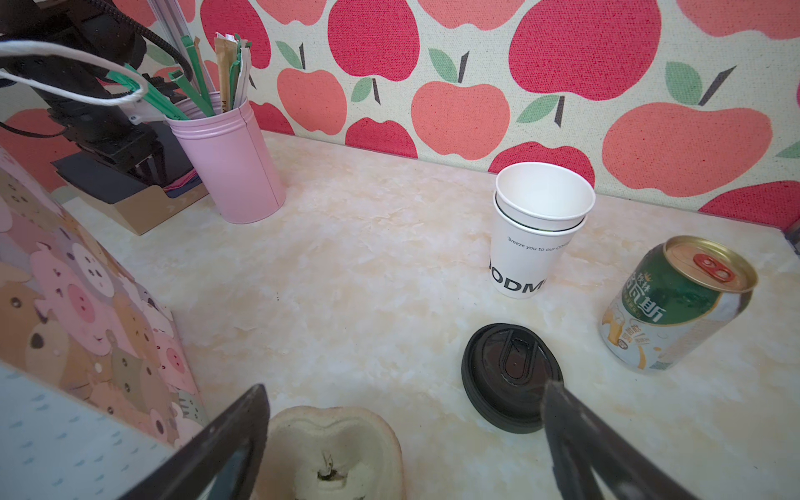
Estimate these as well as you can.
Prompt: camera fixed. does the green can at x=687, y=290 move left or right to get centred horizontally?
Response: left

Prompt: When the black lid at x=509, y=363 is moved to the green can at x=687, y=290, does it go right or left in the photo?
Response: right

